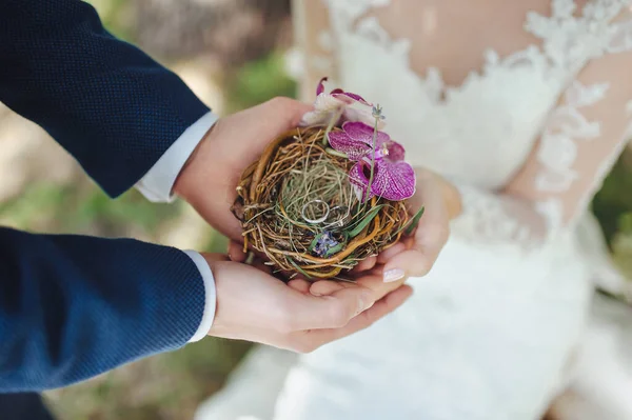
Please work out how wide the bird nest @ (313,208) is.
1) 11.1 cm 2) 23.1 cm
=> 1)
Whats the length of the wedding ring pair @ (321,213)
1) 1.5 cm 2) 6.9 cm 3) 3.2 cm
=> 3)
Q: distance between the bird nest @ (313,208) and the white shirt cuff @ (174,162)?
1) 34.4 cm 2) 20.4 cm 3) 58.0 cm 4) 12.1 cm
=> 4)
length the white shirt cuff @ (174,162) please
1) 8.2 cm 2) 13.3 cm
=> 1)
